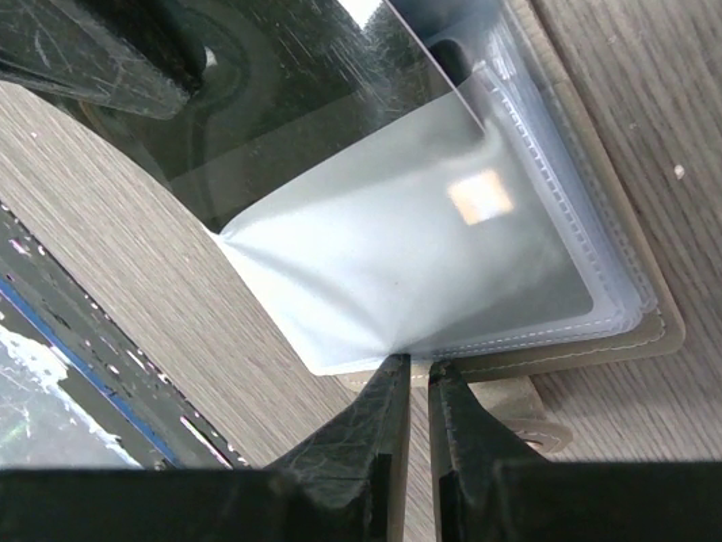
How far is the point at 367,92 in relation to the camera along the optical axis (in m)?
0.103

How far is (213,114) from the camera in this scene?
0.405 feet

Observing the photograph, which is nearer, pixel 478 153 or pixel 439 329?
pixel 478 153

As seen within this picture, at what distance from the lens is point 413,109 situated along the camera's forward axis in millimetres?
100

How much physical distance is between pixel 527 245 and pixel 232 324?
0.126 m

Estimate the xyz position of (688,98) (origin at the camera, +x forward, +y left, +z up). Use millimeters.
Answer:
(87, -51, 27)

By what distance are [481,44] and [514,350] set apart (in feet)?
0.215

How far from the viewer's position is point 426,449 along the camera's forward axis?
189 millimetres

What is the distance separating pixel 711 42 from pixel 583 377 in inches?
3.05

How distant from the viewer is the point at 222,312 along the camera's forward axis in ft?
0.666

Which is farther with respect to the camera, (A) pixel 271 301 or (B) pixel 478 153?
(A) pixel 271 301

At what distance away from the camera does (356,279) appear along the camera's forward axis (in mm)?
134

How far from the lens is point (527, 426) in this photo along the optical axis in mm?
146

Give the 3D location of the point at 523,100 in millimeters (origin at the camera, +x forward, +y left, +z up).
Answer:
(93, -26, 27)

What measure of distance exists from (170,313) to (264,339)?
4.6 cm

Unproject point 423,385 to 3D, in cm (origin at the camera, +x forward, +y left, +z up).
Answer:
(14.7, -1.6, -2.9)

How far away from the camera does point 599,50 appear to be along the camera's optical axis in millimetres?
90

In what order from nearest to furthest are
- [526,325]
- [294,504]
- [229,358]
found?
1. [294,504]
2. [526,325]
3. [229,358]

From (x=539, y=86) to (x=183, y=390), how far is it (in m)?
0.213

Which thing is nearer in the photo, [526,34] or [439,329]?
[526,34]

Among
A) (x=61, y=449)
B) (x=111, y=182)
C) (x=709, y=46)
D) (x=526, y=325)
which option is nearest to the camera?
(x=709, y=46)

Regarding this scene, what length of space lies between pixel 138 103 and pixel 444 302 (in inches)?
2.74

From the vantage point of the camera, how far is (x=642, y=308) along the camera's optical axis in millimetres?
107
